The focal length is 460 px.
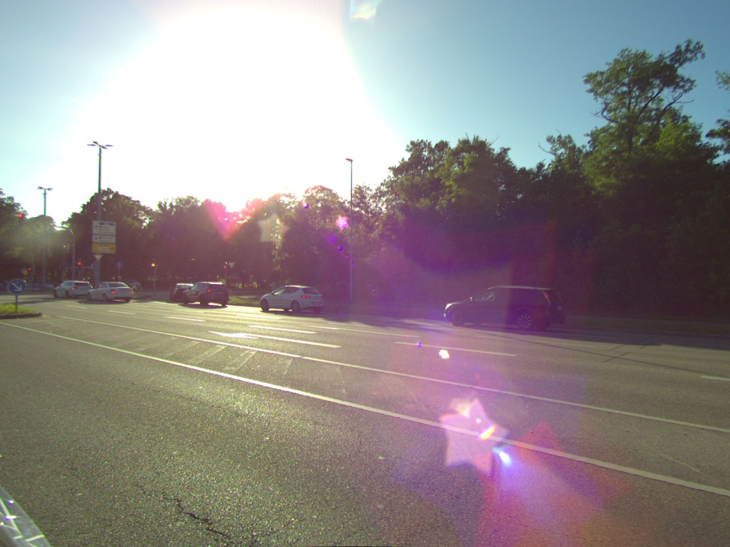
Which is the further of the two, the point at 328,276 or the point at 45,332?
the point at 328,276

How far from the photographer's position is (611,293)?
71.6ft

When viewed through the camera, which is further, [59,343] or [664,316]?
[664,316]

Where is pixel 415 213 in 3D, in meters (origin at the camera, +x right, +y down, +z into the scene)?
(3.63, -4.19, 32.78)

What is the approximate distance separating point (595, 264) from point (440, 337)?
14.5 metres

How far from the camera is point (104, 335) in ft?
38.7

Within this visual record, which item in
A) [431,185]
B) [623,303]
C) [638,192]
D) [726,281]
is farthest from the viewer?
[431,185]

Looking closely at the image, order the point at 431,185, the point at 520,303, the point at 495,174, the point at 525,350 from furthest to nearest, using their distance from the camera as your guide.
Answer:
the point at 431,185 → the point at 495,174 → the point at 520,303 → the point at 525,350

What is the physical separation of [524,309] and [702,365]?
807 cm

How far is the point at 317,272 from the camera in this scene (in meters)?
42.0

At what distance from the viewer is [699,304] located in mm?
19672

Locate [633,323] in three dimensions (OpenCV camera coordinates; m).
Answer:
(10.02, 1.81, 17.09)

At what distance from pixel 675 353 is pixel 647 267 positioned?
46.2 feet

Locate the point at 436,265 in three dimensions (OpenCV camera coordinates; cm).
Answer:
(485, -56, 3080)

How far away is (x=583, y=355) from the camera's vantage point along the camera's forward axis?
28.9ft

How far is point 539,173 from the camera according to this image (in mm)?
27704

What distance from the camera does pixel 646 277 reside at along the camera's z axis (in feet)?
69.6

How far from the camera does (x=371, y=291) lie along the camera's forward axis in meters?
32.5

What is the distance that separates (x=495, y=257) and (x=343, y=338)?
70.8 ft

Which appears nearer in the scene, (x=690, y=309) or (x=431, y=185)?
(x=690, y=309)

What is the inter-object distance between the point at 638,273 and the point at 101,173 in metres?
45.5

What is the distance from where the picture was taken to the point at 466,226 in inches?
1414

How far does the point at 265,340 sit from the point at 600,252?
1791cm
